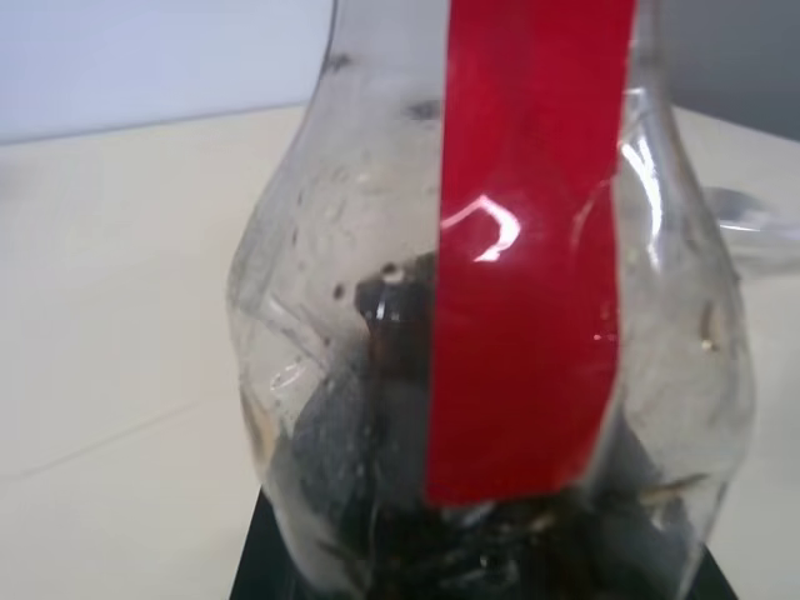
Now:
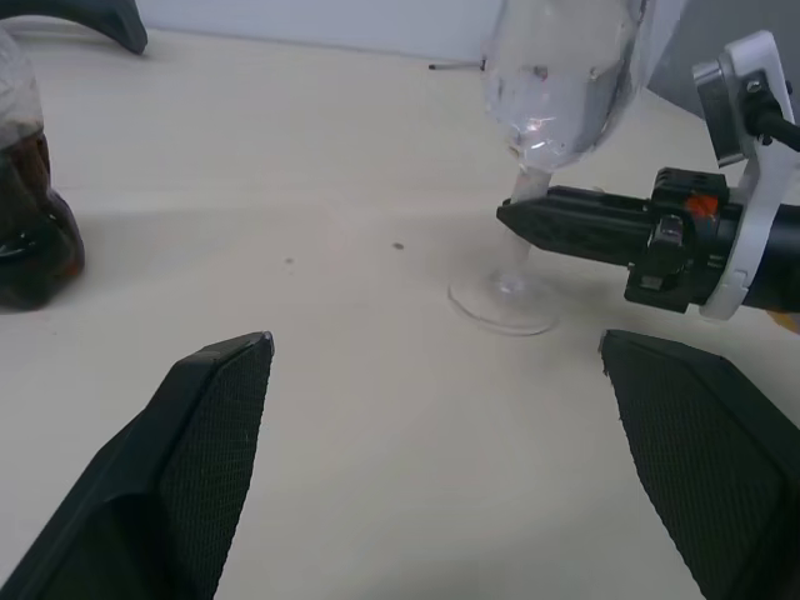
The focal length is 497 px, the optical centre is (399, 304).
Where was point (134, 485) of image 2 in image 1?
on the gripper
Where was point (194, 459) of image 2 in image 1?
on the gripper
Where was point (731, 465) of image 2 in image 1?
on the gripper
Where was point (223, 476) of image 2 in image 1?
on the gripper
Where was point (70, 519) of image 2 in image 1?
on the gripper
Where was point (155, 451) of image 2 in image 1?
on the gripper
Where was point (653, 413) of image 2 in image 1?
on the gripper
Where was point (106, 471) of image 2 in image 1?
on the gripper
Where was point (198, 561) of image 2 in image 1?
on the gripper
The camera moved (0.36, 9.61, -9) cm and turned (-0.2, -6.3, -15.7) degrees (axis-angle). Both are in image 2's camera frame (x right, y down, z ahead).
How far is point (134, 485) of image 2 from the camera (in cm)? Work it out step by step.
Same point in image 1: it moves with the camera, so can't triangulate
Depth by eye ≈ 5.7 cm
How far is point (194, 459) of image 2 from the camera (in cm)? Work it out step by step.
Same point in image 1: it moves with the camera, so can't triangulate
Depth by eye ≈ 6.5 cm
